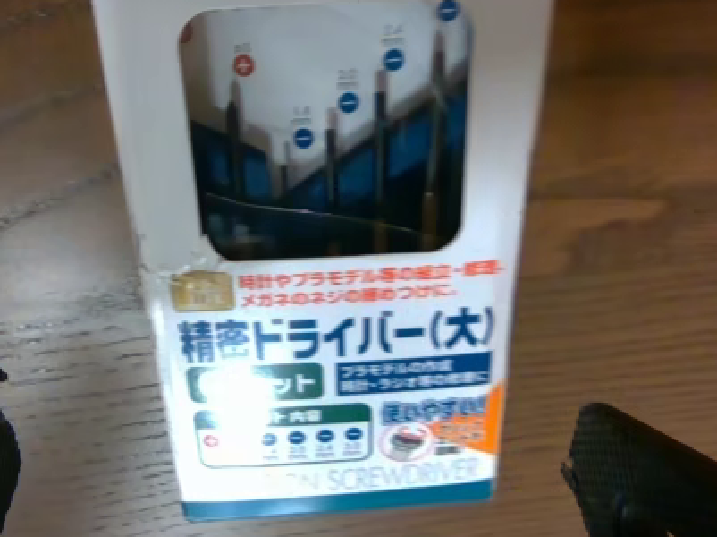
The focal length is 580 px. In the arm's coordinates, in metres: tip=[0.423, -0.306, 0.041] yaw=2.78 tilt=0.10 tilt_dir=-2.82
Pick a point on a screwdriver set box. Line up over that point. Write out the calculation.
Screwdriver set box: pixel (326, 45)
Spot straight below the gripper: (277, 361)
Error right in the picture: about 0.010 m
Error up in the picture: about 0.061 m
Picture right, in the arm's axes = (cos(yaw), sin(yaw)) = (cos(2.78), sin(2.78)) = (-0.935, 0.354)
Picture up, in the arm's axes = (-sin(yaw), cos(yaw)) = (-0.354, -0.935)
Move = error right * picture right + error up * picture up = 0.010 * (-0.935, 0.354) + 0.061 * (-0.354, -0.935) = (-0.031, -0.053) m
Target = tip + move = (0.423, -0.306) + (-0.031, -0.053) = (0.392, -0.359) m
Distance to move = sqrt((-0.031)^2 + (-0.053)^2) = 0.061 m
Lined up before moving (within 0.02 m)? 0.061 >= 0.02, so no
